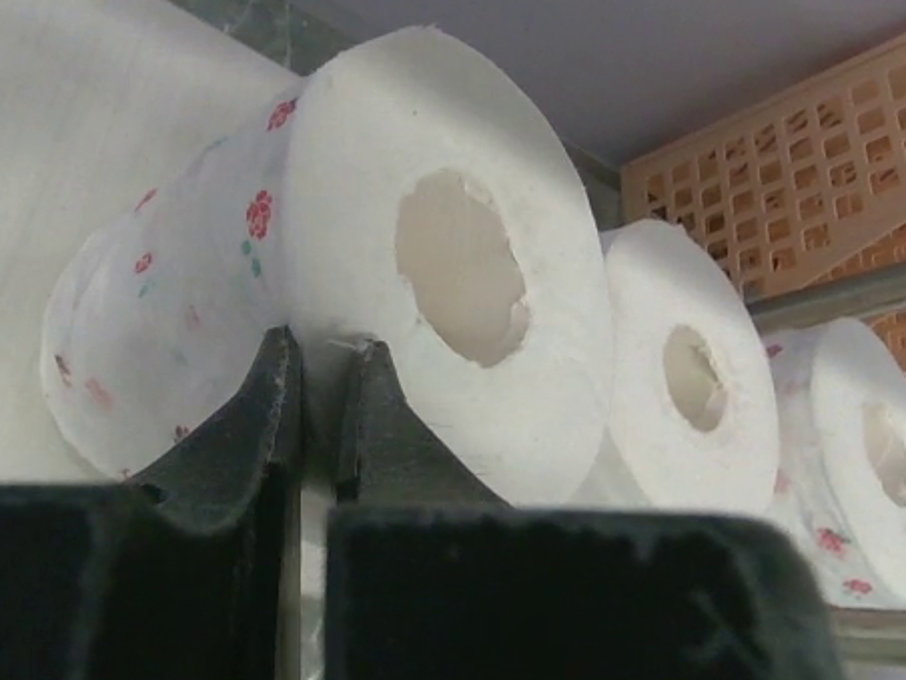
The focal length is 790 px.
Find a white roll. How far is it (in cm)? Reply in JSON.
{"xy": [860, 496], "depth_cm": 28.4}
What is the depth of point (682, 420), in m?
0.25
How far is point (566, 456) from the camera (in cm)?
17.4
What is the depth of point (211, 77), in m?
0.30
